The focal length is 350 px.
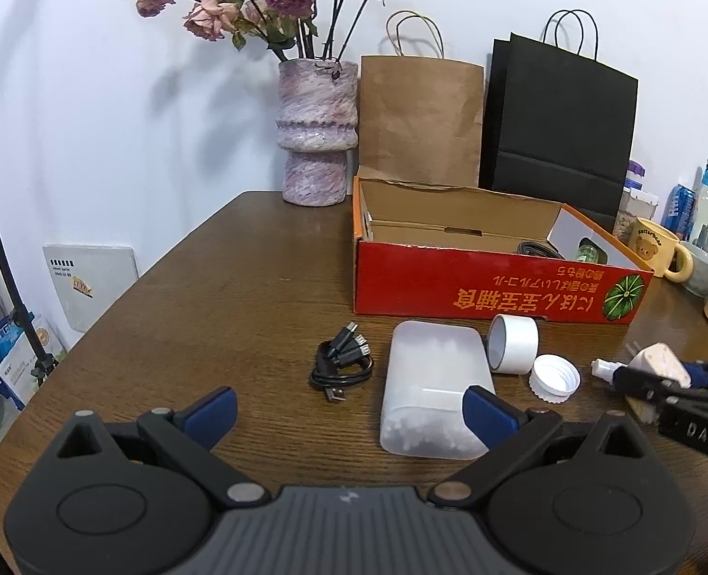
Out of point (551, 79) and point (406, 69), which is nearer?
point (551, 79)

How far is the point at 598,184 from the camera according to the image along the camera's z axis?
478 millimetres

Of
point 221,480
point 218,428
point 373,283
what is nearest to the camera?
point 221,480

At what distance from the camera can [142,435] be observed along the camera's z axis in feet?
0.251

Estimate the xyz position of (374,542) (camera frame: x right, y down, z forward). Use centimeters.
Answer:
(0.3, 4.0, 4.5)

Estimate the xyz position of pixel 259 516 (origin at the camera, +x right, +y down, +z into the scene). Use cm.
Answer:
(-1.6, 3.9, 5.0)

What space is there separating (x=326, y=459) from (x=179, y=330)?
0.569 feet

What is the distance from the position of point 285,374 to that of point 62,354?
1.325 m

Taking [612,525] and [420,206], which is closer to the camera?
[612,525]

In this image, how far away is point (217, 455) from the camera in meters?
0.177

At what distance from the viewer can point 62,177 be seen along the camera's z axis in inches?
26.75

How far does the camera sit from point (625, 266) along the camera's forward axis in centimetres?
33.1

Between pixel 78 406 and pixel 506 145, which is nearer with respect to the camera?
pixel 78 406

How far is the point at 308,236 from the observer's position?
1.510 ft

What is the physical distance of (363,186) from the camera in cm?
47.2

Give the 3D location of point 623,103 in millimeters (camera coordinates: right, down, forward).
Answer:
(449, -312, 400)

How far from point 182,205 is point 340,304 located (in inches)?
22.41

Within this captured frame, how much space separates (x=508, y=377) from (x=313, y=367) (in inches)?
5.84

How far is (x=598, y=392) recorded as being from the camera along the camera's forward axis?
22.9 centimetres

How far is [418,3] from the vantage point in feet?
1.525

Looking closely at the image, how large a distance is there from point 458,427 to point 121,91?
0.870m

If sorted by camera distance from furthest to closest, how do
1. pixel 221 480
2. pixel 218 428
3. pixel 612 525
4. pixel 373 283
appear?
pixel 373 283 → pixel 218 428 → pixel 221 480 → pixel 612 525

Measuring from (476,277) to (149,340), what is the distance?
28.1cm
